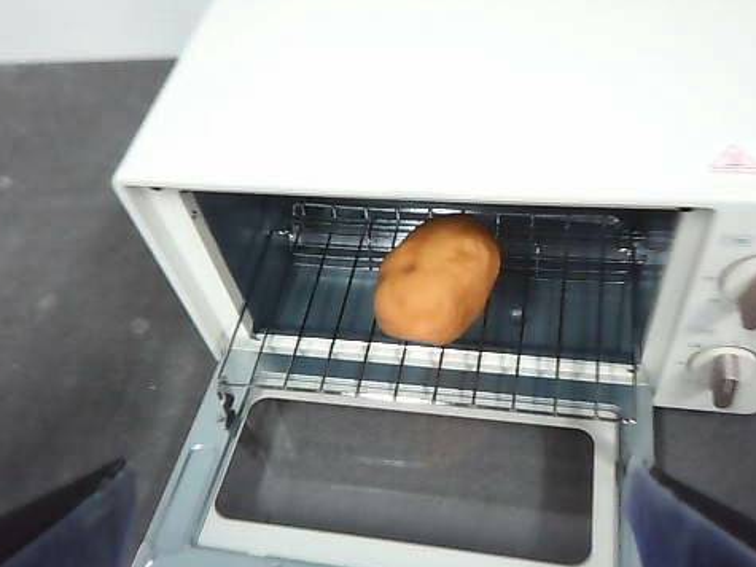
how far is the potato seen at (435,276) in front of gripper along the direction its pointing
(Unit: cm) Answer: 27.2 cm
left shift needed to align gripper with the potato seen at (435,276)? (Y/N) Answer: N
